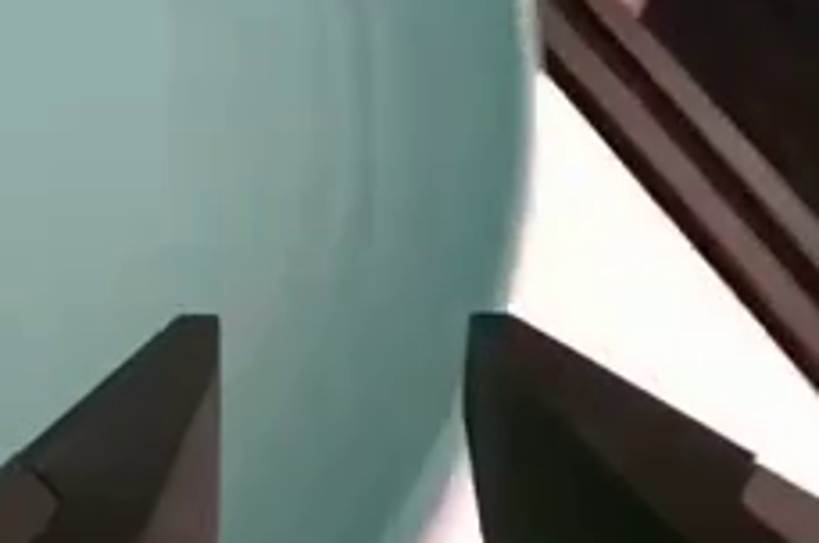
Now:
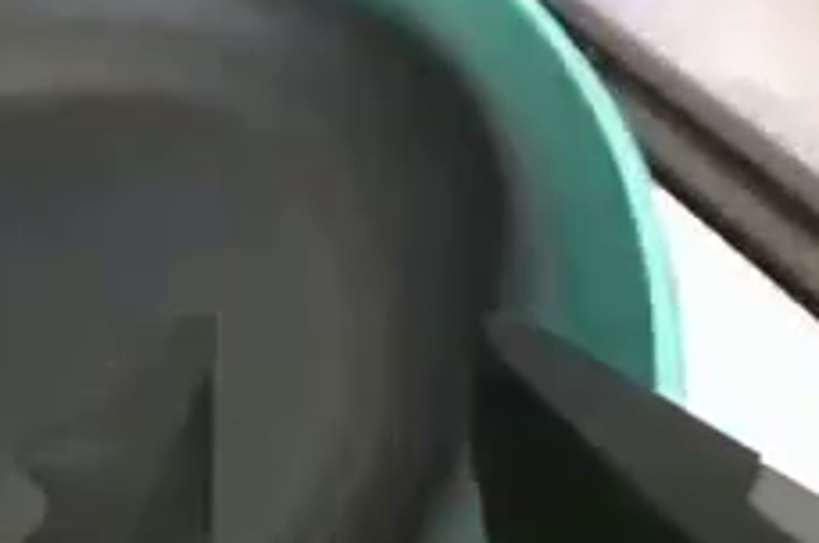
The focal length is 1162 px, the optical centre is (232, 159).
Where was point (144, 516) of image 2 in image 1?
on the gripper
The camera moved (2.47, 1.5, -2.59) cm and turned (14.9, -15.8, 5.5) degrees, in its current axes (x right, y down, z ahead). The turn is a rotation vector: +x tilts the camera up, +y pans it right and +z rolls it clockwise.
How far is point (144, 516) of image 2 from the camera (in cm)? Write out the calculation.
Match in image 1: it moves with the camera, so can't triangulate
Depth by eye: about 6.7 cm
